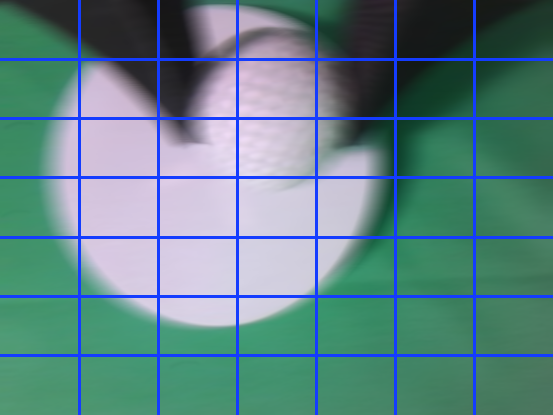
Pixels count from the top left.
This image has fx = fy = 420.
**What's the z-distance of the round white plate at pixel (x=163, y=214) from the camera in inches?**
roughly 6.3 inches

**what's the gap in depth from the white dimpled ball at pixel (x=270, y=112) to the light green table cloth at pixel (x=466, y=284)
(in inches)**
roughly 3.4 inches

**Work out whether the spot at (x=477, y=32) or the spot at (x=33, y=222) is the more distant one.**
the spot at (x=33, y=222)

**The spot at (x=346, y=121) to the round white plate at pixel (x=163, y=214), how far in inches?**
roughly 3.4 inches

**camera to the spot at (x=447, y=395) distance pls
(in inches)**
roughly 6.9 inches

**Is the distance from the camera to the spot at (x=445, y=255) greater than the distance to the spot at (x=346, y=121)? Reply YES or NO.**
YES

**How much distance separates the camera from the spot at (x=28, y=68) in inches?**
roughly 6.4 inches

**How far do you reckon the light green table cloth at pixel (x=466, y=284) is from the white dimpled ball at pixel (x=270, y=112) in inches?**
roughly 5.1 inches

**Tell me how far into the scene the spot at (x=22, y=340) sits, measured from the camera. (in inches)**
roughly 6.2 inches

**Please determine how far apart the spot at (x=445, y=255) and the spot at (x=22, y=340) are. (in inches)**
roughly 6.6 inches

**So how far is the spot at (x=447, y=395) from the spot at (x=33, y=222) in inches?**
roughly 6.9 inches

